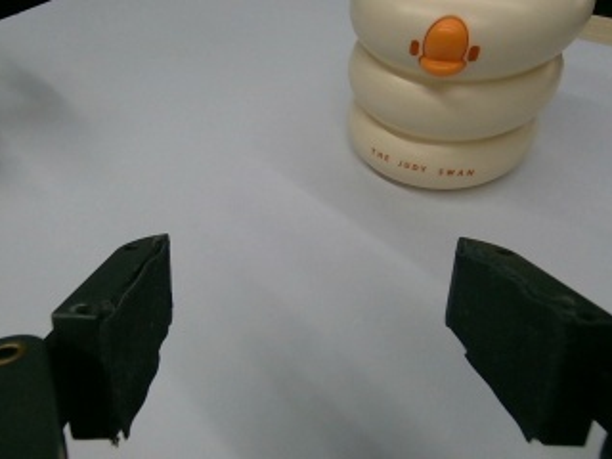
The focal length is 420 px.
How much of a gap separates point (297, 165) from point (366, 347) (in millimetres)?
123

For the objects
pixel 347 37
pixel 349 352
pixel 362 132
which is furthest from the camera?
pixel 347 37

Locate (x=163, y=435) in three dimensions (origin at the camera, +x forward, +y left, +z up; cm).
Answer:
(16.1, 5.7, -8.2)

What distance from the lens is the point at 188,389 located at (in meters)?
0.172

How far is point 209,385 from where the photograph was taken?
0.173 meters

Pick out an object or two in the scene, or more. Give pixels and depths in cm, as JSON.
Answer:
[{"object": "holder", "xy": [459, 87], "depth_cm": 18.6}]

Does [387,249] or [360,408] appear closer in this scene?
[360,408]

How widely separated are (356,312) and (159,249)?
120 millimetres

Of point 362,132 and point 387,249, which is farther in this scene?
point 362,132

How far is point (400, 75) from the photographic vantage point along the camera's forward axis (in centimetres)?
19.3

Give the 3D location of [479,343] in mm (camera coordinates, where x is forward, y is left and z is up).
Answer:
(89, -35, -23)

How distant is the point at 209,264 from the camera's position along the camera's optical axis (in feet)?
0.702

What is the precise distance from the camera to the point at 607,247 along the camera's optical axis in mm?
206

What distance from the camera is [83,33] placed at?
41.7 cm

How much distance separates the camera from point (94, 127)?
0.304 m

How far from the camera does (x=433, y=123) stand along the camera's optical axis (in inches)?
7.77

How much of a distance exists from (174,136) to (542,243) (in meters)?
0.232

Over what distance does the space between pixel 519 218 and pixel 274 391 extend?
149 millimetres
